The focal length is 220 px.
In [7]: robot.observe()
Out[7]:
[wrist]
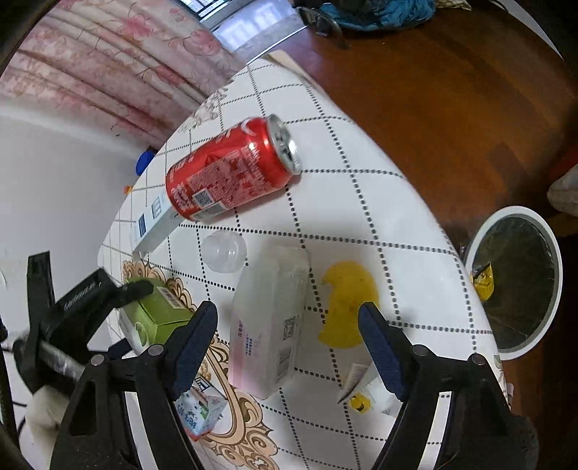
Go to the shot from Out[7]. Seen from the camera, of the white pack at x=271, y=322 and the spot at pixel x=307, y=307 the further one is the spot at pixel x=307, y=307.
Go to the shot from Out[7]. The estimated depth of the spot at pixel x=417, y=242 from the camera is 14cm.
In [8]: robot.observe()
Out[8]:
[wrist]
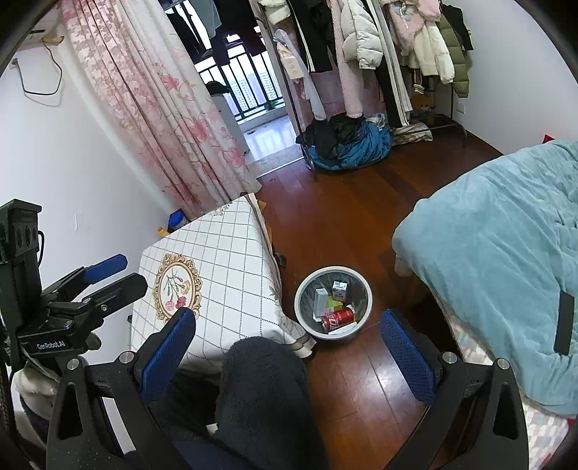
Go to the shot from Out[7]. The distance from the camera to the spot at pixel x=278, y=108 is 21cm.
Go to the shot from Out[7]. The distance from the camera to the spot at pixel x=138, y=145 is 95cm.
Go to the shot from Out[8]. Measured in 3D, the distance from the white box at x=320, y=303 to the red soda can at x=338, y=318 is 9cm.
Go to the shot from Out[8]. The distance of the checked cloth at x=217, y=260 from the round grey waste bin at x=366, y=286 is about 48cm.
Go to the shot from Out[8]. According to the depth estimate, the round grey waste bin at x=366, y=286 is 67cm from the camera.
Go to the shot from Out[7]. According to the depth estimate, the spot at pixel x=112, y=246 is 35cm from the camera.
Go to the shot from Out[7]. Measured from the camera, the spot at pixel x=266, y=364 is 13cm away.
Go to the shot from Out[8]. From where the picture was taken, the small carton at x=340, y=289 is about 76cm away.
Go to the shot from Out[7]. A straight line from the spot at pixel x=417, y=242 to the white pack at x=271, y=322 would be 12cm long.
